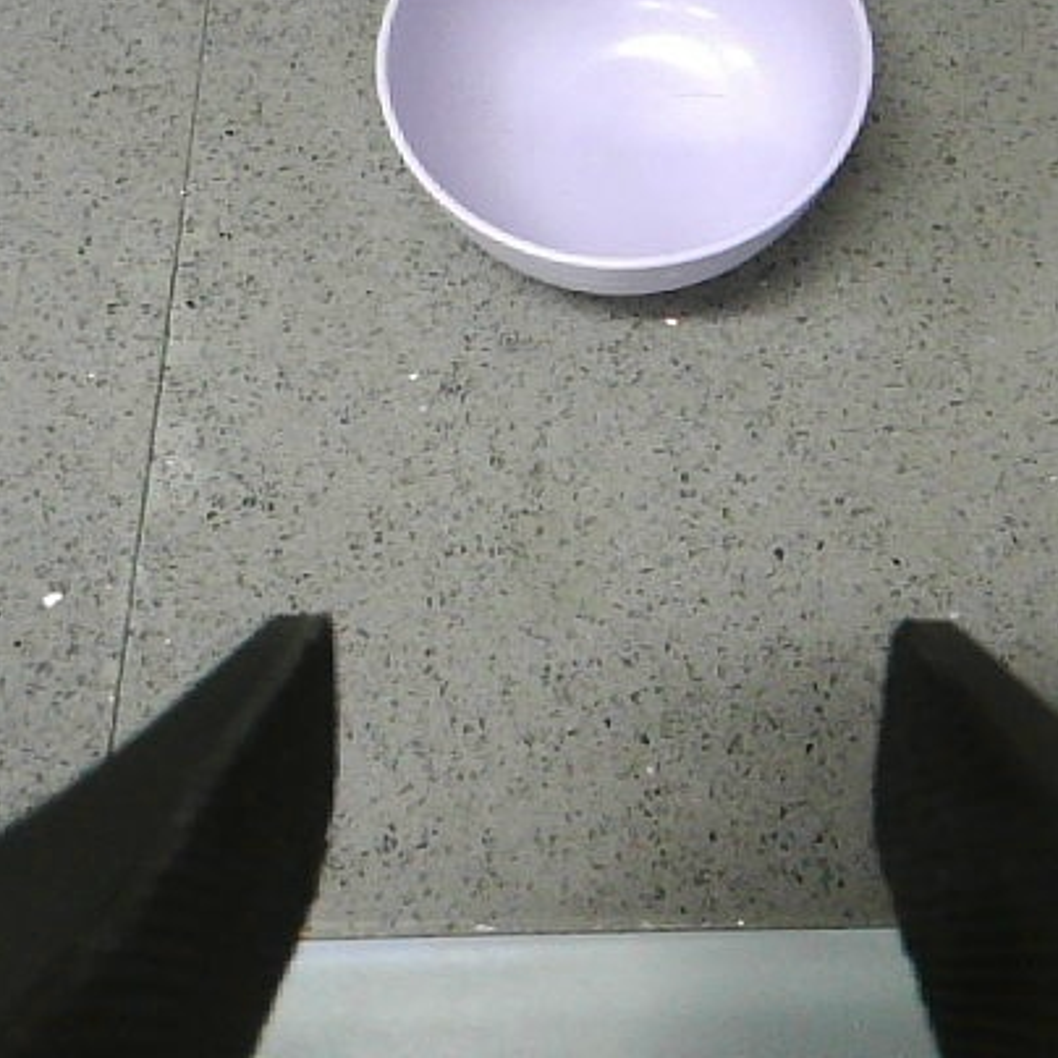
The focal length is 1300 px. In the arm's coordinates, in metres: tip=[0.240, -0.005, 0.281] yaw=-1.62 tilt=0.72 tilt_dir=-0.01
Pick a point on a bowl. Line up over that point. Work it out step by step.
Bowl: pixel (627, 61)
Going straight down, the gripper lands at: (629, 813)
Gap right in the picture ≈ -0.003 m
Gap up in the picture ≈ 0.218 m
Picture right, in the arm's axes = (cos(yaw), sin(yaw)) = (cos(-1.62), sin(-1.62)) = (-0.049, -0.999)
Picture up, in the arm's axes = (-sin(yaw), cos(yaw)) = (0.999, -0.049)
Move = gap right · picture right + gap up · picture up = -0.003 · (-0.049, -0.999) + 0.218 · (0.999, -0.049) = (0.218, -0.008) m
Goal = tip + move = (0.240, -0.005) + (0.218, -0.008) = (0.458, -0.013) m
Length of the move = √(0.218² + (-0.008)²) = 0.218 m
Lined up to begin with (within 0.02 m)? 0.218 ≥ 0.02, so no
